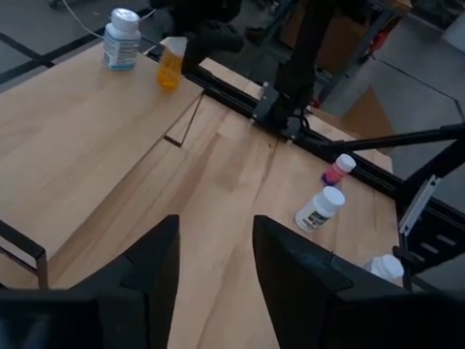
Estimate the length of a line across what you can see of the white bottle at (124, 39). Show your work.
True span ≈ 5.6 cm
Opposite edges: (103, 39), (139, 39)
Span in the image = 139 - 103 = 36 px
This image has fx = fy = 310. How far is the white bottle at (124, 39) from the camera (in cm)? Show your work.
Distance = focal length × true span / span in the image = 310 × 5.6 / 36 = 48.2 cm
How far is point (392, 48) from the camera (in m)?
4.583
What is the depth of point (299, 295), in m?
0.072
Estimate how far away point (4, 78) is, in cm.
191.8
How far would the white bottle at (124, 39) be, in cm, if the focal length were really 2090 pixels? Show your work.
Distance = focal length × true span / span in the image = 2090 × 5.6 / 36 = 325.1 cm
